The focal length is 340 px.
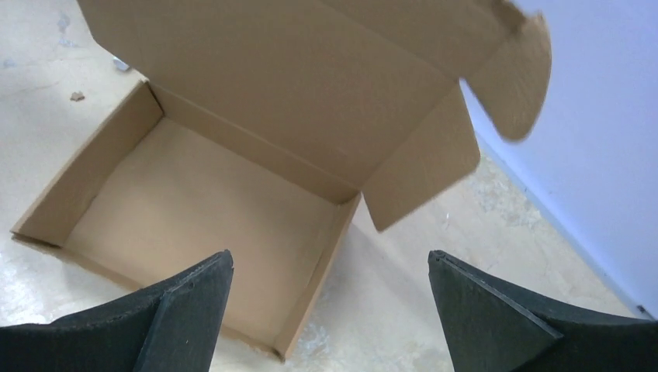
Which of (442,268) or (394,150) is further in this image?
(394,150)

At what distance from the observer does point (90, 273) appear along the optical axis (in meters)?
0.342

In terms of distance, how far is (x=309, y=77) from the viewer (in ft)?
0.856

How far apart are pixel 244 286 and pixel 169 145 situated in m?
0.203

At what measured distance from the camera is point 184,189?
405 mm

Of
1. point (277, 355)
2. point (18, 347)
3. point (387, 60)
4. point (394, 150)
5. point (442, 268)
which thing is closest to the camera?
point (18, 347)

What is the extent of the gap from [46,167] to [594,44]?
2.193ft

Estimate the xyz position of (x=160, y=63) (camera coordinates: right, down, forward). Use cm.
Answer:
(-16.8, -12.1, 32.0)

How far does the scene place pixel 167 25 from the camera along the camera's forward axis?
26.9 centimetres

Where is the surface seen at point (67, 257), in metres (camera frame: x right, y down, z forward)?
(-0.267, 0.068, 0.331)

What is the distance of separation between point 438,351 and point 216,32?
15.71 inches

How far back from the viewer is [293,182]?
44.3cm

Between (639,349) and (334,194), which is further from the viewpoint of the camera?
(334,194)

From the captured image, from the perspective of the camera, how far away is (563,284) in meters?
0.473

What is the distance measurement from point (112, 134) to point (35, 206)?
100 mm

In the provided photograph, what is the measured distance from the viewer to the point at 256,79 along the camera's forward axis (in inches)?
11.31

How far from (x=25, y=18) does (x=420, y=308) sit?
657 mm

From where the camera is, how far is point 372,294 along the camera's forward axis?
403mm

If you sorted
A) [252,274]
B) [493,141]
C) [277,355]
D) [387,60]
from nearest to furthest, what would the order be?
[387,60] → [277,355] → [252,274] → [493,141]

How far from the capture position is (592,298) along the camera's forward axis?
0.474 metres

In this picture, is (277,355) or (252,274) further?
(252,274)

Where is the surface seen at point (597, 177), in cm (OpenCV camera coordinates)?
(37.4, -1.8, 47.5)

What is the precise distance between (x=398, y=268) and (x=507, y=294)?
35.1 centimetres
